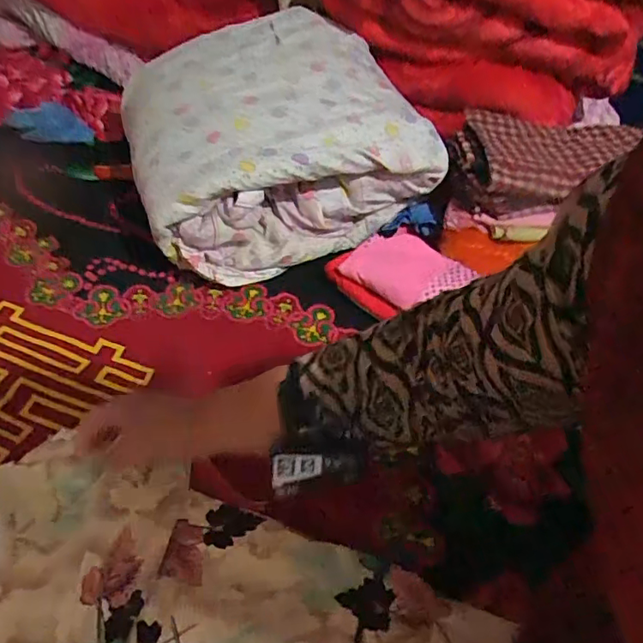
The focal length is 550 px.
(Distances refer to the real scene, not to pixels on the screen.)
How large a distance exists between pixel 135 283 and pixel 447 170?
0.46m

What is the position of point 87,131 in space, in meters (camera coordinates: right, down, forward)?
(-0.443, -0.360, 1.043)

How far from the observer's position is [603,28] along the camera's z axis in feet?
2.53

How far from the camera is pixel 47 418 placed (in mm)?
626

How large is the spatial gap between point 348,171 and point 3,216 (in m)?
0.53

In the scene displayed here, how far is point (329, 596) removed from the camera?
49.9 centimetres

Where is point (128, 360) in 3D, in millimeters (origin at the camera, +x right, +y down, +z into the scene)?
(-243, 49, 689)

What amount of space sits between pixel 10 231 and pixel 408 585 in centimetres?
73.5

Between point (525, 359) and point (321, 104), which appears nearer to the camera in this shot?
point (525, 359)

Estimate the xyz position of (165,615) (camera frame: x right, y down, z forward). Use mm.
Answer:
(-136, 254, 473)

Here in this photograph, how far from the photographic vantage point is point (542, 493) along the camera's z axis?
1.902 ft

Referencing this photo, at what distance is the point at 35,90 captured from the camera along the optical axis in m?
1.04

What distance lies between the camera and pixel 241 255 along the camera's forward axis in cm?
77.5

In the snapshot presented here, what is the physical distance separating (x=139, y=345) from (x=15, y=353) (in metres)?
0.15

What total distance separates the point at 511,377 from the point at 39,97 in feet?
3.37

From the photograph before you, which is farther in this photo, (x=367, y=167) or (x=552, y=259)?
(x=367, y=167)

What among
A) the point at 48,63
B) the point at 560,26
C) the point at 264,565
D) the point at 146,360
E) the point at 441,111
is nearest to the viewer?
the point at 264,565

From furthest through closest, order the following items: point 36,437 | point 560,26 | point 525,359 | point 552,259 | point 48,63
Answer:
1. point 48,63
2. point 560,26
3. point 36,437
4. point 525,359
5. point 552,259

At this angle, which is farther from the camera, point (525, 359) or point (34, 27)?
point (34, 27)

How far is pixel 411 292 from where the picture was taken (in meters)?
0.72

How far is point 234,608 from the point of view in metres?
0.48

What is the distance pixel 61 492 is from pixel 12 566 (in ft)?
0.25

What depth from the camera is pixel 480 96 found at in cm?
97.9
